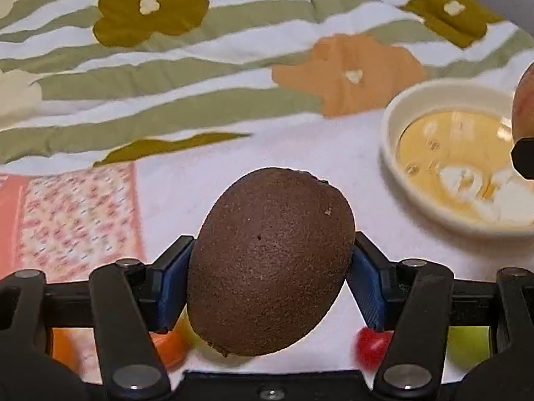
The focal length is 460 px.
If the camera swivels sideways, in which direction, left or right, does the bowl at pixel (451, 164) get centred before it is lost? right
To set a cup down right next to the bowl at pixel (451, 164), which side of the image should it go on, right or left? right
